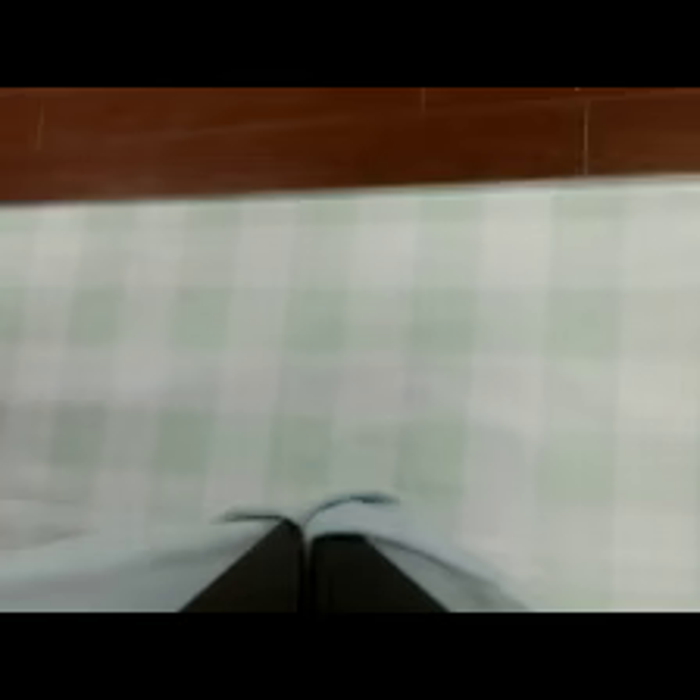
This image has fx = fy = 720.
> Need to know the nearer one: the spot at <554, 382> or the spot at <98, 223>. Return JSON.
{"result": "spot at <554, 382>"}
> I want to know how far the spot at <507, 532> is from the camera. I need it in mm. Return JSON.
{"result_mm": 397}
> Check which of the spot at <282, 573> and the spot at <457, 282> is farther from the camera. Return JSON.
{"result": "spot at <457, 282>"}
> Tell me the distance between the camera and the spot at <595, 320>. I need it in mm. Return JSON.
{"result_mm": 405}
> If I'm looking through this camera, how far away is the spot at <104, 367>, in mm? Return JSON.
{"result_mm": 488}
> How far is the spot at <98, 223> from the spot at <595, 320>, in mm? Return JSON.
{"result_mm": 335}
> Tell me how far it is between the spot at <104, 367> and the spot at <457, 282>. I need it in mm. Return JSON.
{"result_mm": 240}
